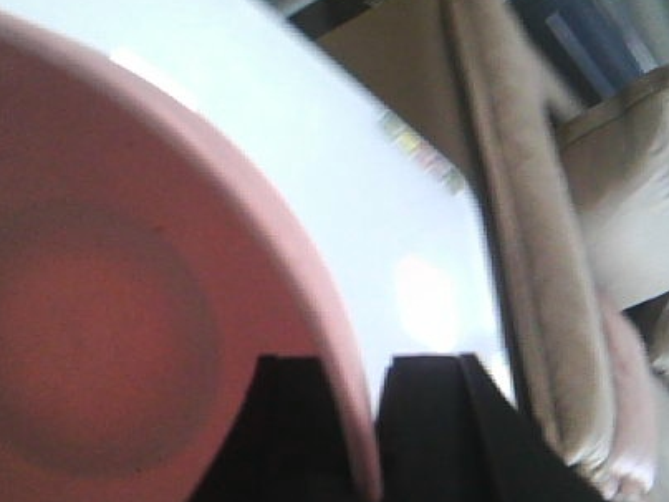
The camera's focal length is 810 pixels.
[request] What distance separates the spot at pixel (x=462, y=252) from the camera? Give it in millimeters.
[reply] 837 millimeters.
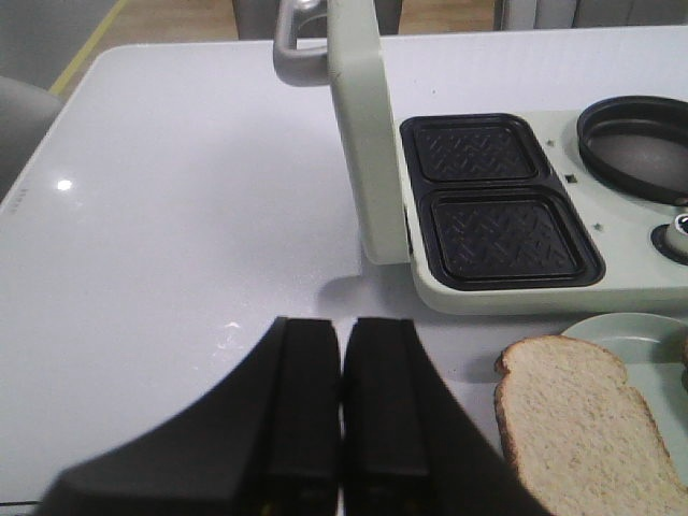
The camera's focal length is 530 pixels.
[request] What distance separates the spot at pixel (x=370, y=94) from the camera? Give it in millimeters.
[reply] 292 millimeters.
